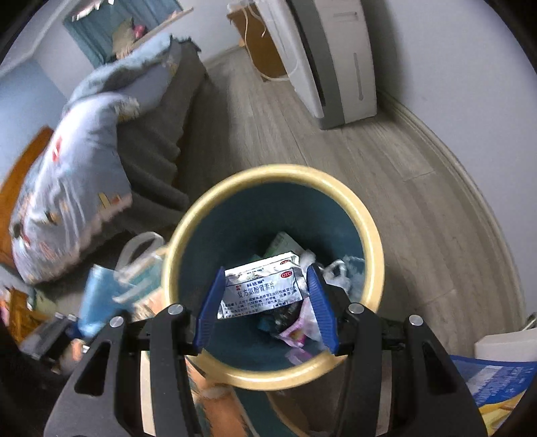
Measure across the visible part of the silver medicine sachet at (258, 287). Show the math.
Actual span ≈ 3.1 cm
Edges: (251, 262), (265, 311)
Span in pixels = √((265 - 251)² + (311 - 262)²) = 51 px
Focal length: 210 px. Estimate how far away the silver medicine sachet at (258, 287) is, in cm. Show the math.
Depth = focal length · actual span / span in pixels = 210 · 3.1 / 51 = 12.8 cm
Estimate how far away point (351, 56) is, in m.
0.417
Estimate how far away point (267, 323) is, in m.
0.343
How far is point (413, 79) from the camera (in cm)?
35.5
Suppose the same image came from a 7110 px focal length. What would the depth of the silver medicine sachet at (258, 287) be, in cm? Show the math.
Depth = focal length · actual span / span in pixels = 7110 · 3.1 / 51 = 432.2 cm
